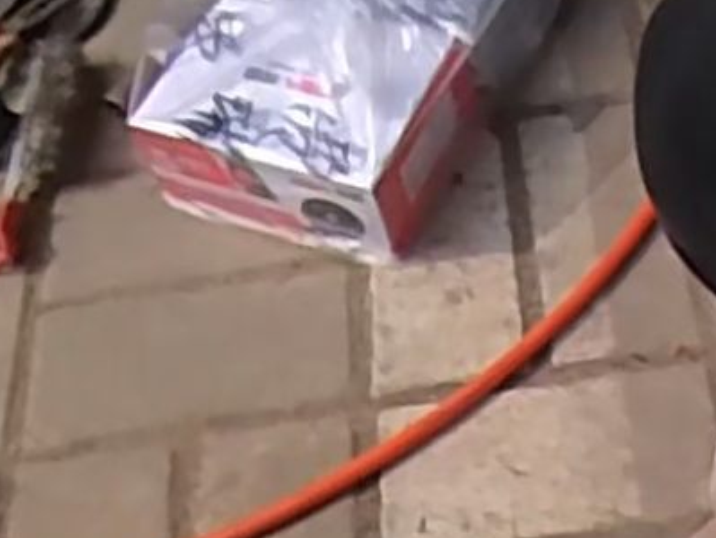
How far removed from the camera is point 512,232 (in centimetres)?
82.0

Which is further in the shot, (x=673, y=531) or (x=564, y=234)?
(x=564, y=234)

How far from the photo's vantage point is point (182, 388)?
2.623 feet

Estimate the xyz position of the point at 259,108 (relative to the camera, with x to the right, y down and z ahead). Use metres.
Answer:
(-0.058, -0.095, 0.808)

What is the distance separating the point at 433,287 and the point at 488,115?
0.123 m

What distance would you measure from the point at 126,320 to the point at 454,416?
0.680 ft

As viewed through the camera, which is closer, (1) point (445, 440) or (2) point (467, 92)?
(1) point (445, 440)

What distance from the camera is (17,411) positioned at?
0.812 metres

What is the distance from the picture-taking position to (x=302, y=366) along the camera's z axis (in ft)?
2.607

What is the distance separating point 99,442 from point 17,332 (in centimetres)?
9.8

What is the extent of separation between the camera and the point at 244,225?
2.779 ft

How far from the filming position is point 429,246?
32.42 inches

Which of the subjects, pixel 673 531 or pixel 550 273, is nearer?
pixel 673 531

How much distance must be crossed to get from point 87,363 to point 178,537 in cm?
12.9

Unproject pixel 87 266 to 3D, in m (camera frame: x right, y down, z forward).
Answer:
(-0.163, -0.003, 0.860)

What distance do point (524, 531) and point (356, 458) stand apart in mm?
99

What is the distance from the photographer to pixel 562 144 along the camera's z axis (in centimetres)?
84.8

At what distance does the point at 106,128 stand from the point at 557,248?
0.307 metres

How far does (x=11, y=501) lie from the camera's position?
78.1 cm

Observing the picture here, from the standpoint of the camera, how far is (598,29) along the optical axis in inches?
35.65

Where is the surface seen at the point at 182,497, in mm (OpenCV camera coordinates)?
(-92, 121, 763)
